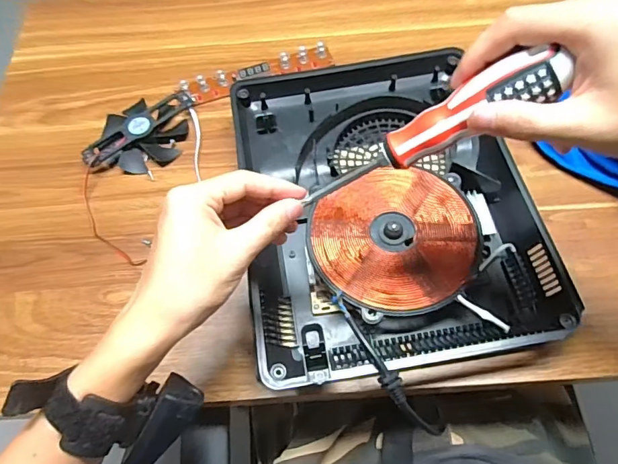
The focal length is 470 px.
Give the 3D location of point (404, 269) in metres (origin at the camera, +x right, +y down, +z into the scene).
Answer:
(0.086, 0.034, 0.417)

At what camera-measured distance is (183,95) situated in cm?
57.7

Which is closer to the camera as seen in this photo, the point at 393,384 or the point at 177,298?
the point at 177,298

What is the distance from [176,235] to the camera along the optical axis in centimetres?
29.4

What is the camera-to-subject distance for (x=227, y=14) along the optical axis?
681mm

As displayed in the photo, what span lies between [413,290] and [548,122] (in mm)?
200

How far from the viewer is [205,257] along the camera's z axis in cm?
29.6

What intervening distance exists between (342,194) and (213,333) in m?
0.184

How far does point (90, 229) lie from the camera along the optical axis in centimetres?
51.4

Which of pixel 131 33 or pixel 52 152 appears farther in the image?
pixel 131 33

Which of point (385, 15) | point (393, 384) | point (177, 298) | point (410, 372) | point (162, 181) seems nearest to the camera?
point (177, 298)

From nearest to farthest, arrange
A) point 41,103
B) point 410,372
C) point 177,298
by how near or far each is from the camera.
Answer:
point 177,298 → point 410,372 → point 41,103

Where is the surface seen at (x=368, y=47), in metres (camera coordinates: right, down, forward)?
(0.079, -0.245, 0.618)

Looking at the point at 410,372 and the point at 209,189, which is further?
the point at 410,372

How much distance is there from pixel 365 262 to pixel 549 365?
0.190 m

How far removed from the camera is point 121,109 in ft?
1.923

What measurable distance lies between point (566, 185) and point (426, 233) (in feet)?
0.647

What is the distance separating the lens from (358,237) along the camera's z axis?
43.4 centimetres

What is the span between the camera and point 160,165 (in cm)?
54.7

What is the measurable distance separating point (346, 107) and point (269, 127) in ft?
0.296

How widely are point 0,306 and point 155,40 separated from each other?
40.2 cm

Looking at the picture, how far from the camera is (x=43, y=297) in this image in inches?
18.88

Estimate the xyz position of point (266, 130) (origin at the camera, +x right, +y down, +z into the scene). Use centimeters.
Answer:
(-4.9, -11.6, 52.9)
